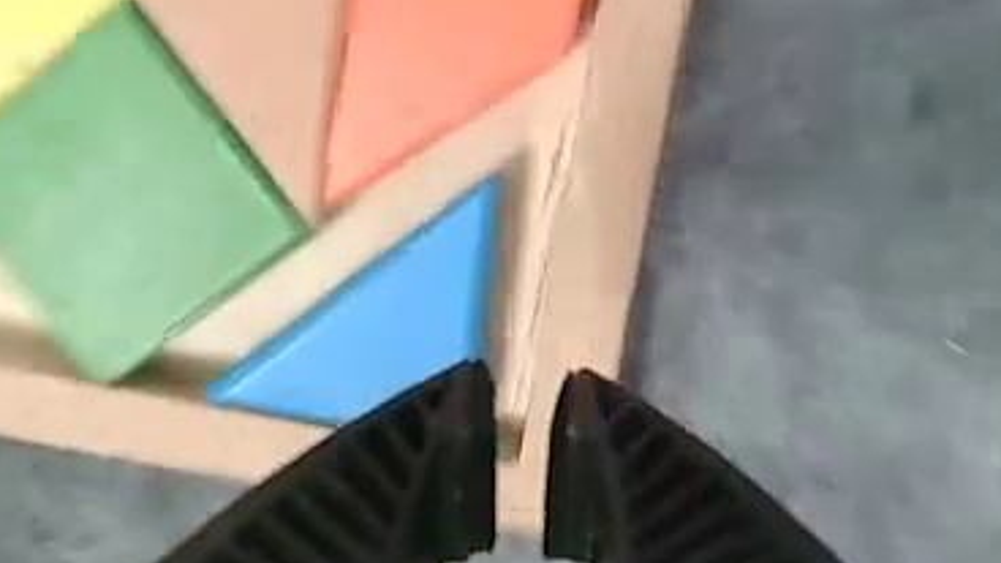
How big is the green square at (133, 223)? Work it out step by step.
True span: about 3.5 cm
Opposite edges: (21, 89), (206, 310)
Span in the image = sqrt((206 - 21)^2 + (310 - 89)^2) = 288 px
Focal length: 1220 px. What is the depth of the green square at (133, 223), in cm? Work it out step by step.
Distance from the camera = focal length * true span / span in the image = 1220 * 3.5 / 288 = 14.8 cm
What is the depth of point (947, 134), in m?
0.147
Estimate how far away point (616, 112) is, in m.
0.141
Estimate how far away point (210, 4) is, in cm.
14.6
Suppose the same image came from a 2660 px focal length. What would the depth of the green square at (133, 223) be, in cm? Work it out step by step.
Distance from the camera = focal length * true span / span in the image = 2660 * 3.5 / 288 = 32.3 cm
